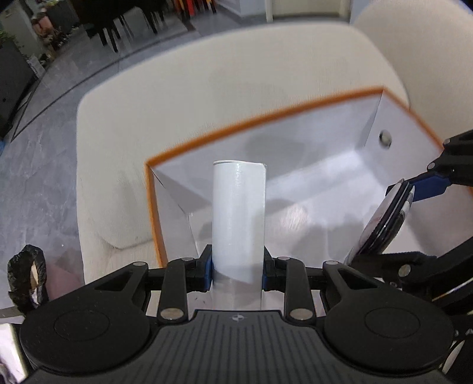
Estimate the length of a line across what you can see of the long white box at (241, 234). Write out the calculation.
Real size ≈ 2.7 cm
Opposite edges: (212, 234), (264, 235)
Size in the image = √((264 - 212)² + (235 - 234)²) = 52 px
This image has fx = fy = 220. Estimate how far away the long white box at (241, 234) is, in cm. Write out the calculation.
Depth = focal length · real size / size in the image = 220 · 2.7 / 52 = 11.4 cm
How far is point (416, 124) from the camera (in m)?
0.176
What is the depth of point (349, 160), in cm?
28.0
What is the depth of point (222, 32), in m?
1.257
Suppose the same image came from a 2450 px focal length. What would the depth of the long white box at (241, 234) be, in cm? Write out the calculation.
Depth = focal length · real size / size in the image = 2450 · 2.7 / 52 = 127.2 cm
